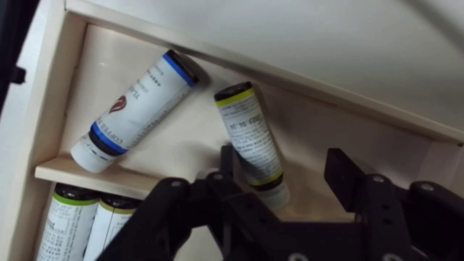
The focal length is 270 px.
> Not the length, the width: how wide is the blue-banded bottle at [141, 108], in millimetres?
24 mm.
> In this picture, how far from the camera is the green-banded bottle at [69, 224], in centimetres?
14.5 cm.
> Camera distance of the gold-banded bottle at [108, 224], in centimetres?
15.0 cm.
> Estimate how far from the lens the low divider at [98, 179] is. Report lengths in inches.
5.7 in.
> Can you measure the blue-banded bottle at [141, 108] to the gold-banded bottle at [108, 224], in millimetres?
69 mm.
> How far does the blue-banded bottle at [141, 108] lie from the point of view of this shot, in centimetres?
13.8 cm.
